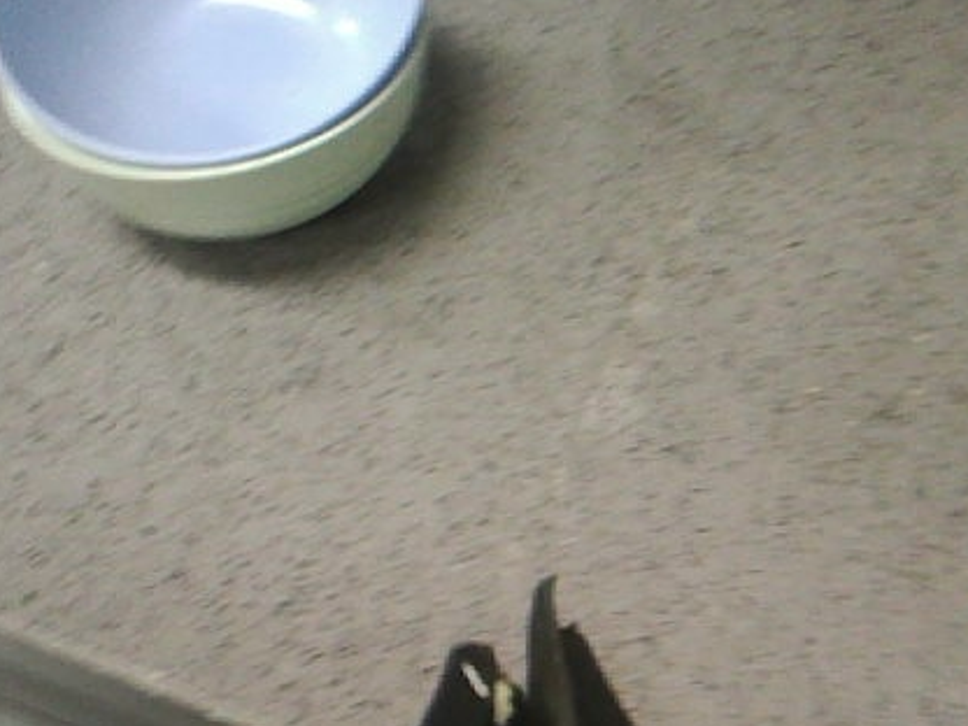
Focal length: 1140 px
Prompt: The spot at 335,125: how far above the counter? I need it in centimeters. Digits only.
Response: 6

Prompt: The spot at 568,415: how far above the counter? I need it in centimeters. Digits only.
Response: 0

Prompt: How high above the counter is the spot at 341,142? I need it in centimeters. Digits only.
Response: 5

